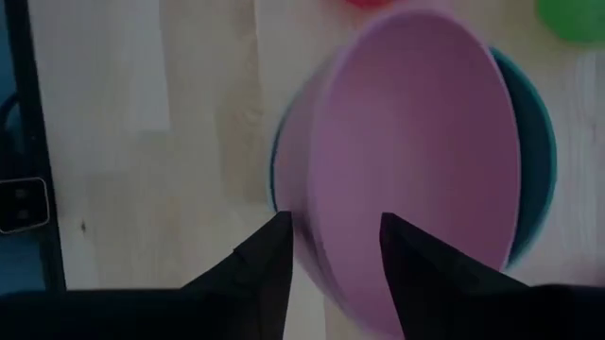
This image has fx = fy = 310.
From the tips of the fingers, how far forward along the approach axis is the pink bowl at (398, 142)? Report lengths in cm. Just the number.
7.0
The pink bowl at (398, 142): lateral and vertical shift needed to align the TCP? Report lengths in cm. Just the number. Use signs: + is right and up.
4.1, 1.1
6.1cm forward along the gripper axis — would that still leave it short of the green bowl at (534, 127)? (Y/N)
Y
